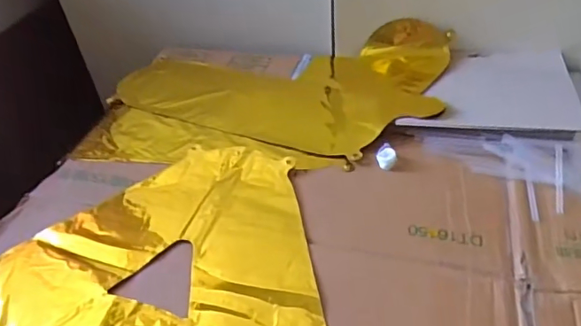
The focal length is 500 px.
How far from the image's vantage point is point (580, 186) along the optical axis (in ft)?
1.544

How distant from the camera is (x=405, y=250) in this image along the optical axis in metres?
0.432

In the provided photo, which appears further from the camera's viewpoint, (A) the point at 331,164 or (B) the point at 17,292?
(A) the point at 331,164

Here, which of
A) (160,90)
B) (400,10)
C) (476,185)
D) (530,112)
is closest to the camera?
(476,185)

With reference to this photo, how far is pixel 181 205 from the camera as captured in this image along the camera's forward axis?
0.492 m

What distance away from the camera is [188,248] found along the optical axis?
45.0 centimetres

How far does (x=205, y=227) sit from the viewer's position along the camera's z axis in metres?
0.467

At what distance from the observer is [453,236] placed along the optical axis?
0.442 m

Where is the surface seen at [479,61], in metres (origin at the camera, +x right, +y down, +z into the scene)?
(0.240, -0.129, 0.632)

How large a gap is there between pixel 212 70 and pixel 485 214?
1.393 feet

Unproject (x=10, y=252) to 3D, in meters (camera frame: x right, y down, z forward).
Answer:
(-0.266, 0.085, 0.471)

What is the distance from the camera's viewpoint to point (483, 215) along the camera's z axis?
457mm

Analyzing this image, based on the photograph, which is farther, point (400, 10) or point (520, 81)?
point (400, 10)

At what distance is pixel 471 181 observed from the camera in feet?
1.598

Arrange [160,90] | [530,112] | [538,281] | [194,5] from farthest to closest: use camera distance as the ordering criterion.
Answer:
[194,5]
[160,90]
[530,112]
[538,281]

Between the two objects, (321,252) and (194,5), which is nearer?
(321,252)

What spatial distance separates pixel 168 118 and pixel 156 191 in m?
0.138

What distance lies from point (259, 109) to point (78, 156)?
0.221 meters

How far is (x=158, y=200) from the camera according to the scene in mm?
503

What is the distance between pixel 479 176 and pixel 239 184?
0.239m

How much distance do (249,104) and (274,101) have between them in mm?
31

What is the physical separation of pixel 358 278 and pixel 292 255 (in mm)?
61

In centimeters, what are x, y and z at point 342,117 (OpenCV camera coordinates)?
(6.0, -5.3, 58.0)
